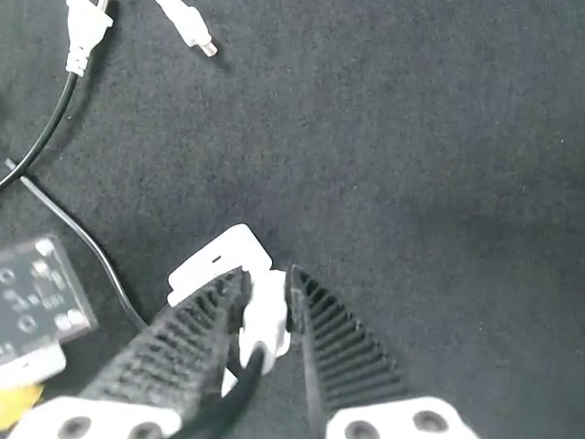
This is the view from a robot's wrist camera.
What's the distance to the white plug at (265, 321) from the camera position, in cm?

11.8 cm

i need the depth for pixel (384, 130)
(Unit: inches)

9.3 in

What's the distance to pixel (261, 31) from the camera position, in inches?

9.5 in

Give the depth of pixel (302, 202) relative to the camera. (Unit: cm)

23.9 cm

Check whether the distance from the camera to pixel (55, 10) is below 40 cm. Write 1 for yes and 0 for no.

1

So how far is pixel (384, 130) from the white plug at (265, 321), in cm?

15.2 cm

